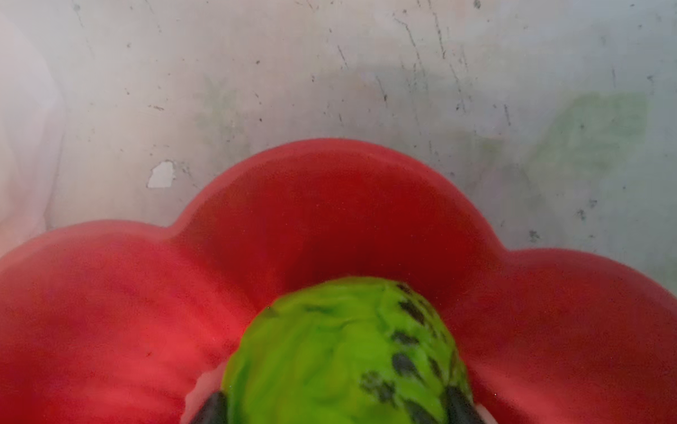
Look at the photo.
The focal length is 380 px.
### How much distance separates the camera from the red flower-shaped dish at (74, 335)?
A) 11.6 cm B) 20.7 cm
A)

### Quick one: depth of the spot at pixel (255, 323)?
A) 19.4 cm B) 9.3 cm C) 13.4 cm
B)

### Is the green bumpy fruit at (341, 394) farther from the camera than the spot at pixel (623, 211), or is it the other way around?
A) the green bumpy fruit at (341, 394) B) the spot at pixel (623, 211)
B)

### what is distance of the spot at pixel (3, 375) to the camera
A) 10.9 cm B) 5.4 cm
A)

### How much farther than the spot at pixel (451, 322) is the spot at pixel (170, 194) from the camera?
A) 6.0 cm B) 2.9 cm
B)

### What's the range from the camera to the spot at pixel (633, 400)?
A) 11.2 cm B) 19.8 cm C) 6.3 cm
A)

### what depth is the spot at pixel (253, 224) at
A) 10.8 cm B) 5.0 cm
A)

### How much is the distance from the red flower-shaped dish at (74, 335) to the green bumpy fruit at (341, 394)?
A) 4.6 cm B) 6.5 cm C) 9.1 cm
C)

